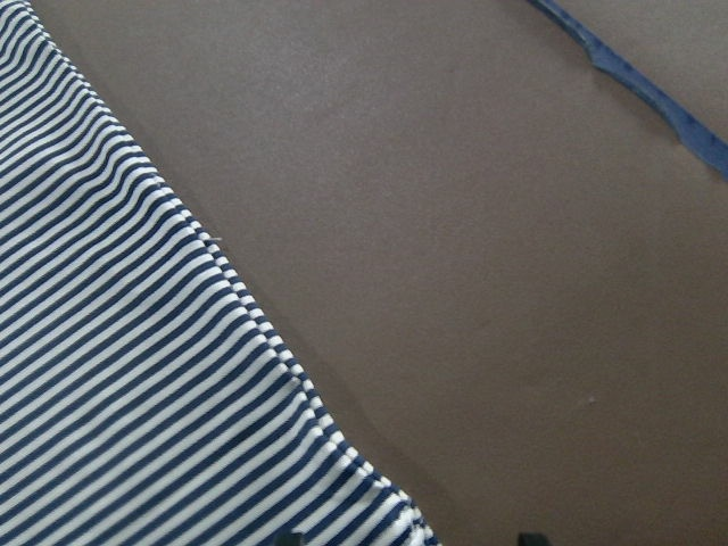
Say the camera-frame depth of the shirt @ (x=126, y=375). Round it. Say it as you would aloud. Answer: nineteen centimetres
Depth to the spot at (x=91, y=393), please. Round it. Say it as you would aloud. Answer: nineteen centimetres
